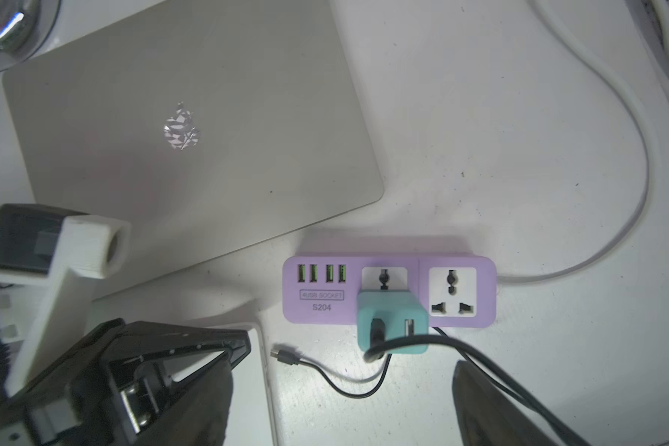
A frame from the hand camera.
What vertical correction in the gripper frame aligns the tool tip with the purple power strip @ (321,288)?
Down: 2.9 centimeters

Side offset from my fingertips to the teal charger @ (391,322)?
Right: 3.7 centimeters

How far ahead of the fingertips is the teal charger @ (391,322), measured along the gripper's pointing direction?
3.8 centimeters

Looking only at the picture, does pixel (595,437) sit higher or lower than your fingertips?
Lower

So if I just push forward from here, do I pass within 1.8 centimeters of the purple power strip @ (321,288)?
Nope

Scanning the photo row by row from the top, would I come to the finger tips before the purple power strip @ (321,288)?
Nope

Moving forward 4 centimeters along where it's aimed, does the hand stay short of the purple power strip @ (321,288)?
Yep

